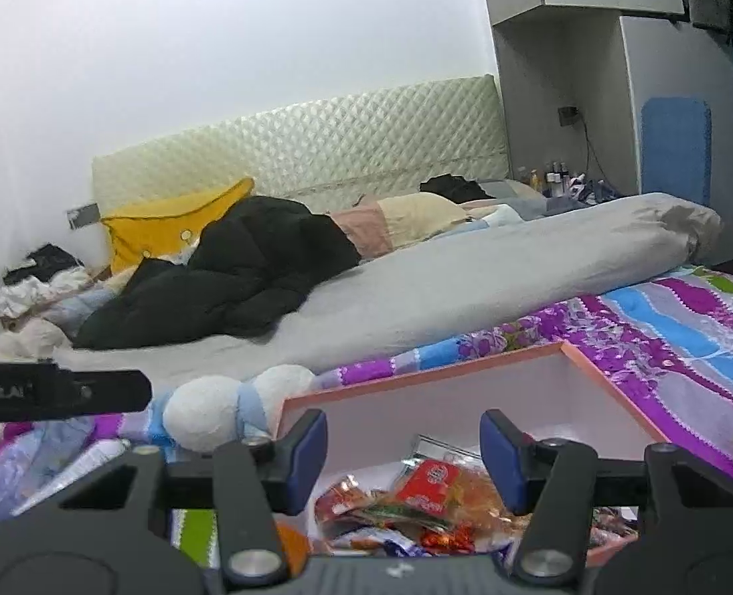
spatial distance pixel x=383, y=209 to pixel x=731, y=224 (metres):
1.80
measured depth of pixel x=167, y=304 (metres):
0.93
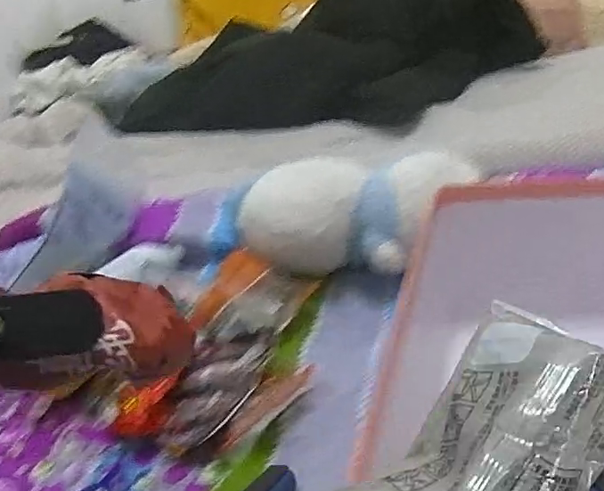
spatial distance pixel x=600, y=382 to pixel x=369, y=375 (metres):
0.35
measured depth of pixel x=369, y=375 (metres):
0.47
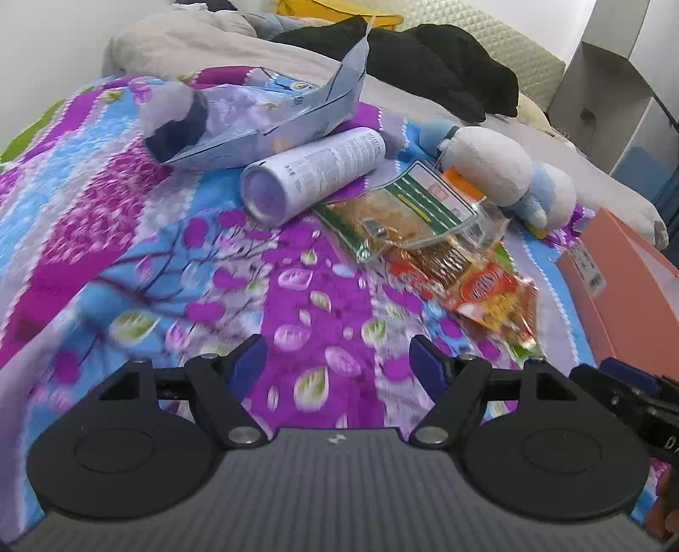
spatial distance pixel x=506, y=187 to pixel x=390, y=39 (metres):
0.45
measured depth of pixel x=390, y=39 (metres):
0.55
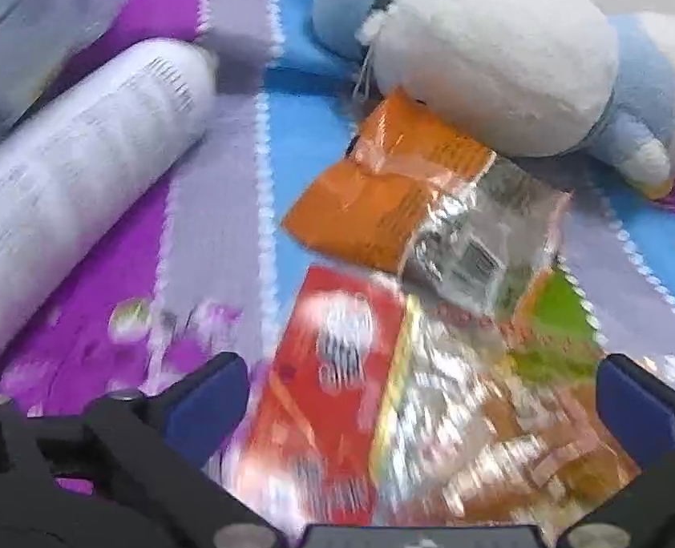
spatial distance pixel x=450, y=453 to pixel x=662, y=271 (metres):
0.17
measured depth of pixel x=195, y=0 (metres):
0.30
